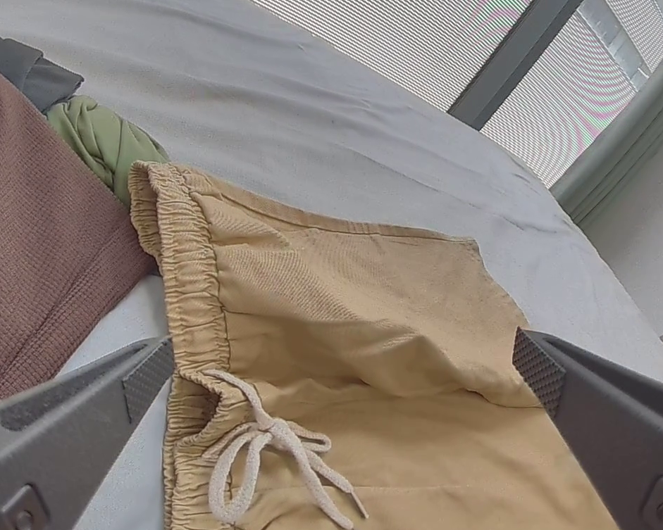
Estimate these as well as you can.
| the point at (432, 372) camera range | 0.26 metres. |
| dist the point at (247, 112) to the point at (182, 423) | 0.37 metres. |
| the point at (291, 143) or the point at (466, 384) in front | The point at (466, 384). |
| the point at (432, 372) ↔ the point at (291, 143) distance | 0.31 metres. |
| distance camera to the point at (247, 112) | 0.42 metres. |
